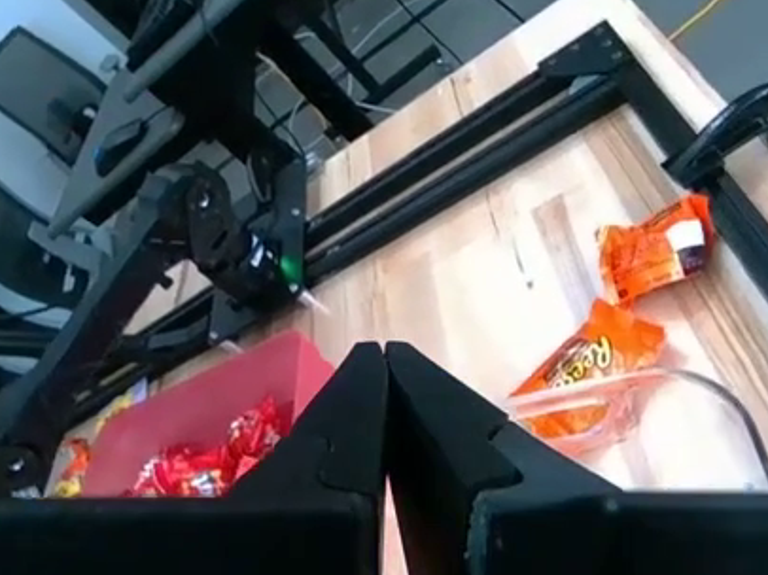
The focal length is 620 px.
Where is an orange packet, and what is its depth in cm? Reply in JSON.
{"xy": [657, 250], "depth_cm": 33.8}
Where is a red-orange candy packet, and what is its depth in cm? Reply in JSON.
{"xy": [615, 345], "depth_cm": 33.6}
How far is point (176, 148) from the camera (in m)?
1.018
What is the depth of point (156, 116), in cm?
104.6
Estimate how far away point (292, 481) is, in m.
0.060
